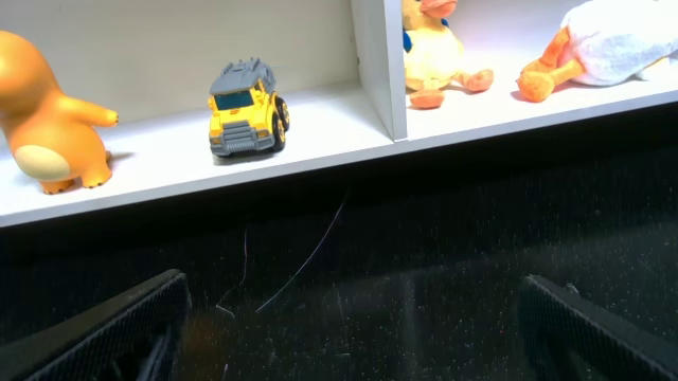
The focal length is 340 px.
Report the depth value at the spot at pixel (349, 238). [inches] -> 13.8 inches.
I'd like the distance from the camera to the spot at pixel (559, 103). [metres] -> 0.303 metres.
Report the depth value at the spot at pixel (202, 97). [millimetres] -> 456 millimetres.
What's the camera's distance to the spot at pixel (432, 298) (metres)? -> 0.277 metres.
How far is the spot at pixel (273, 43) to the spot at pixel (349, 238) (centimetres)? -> 26.1 centimetres.
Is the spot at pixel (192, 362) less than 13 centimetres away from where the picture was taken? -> No.
